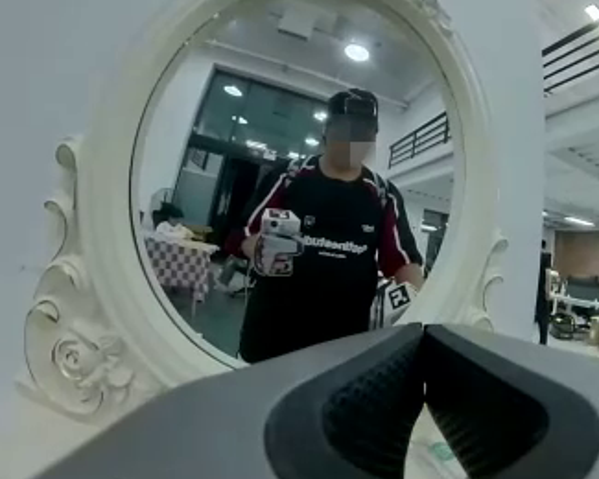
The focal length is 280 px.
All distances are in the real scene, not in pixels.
Operator: Distance from the spot at pixel column 493, row 115 to the spot at pixel column 437, row 72?
Robot: Around 126 millimetres
Operator: In this photo, does the spot at pixel column 528, row 129 lie less than 170 millimetres from the point the shot was taken from?
Robot: No
Operator: How far into the scene is the spot at pixel column 496, row 39, counting from the camera?
Robot: Around 361 millimetres
Operator: When you look at this picture and think about how far things are from the camera, which would you say is nearer, the spot at pixel column 494, row 216 or the spot at pixel column 382, row 441?
Robot: The spot at pixel column 382, row 441
Operator: camera to the spot at pixel column 437, row 72 distance pls
Robot: Around 364 millimetres
Operator: How far does the spot at pixel column 524, row 116 lie from the point of view of this shot?
Robot: Around 387 millimetres
Operator: Can you tell how far the spot at pixel column 493, row 115 is from the camera?
Robot: Around 361 millimetres
Operator: What is the distance between the spot at pixel column 524, row 116 and the spot at pixel column 496, row 39, measured point to point?
Robot: Around 175 millimetres
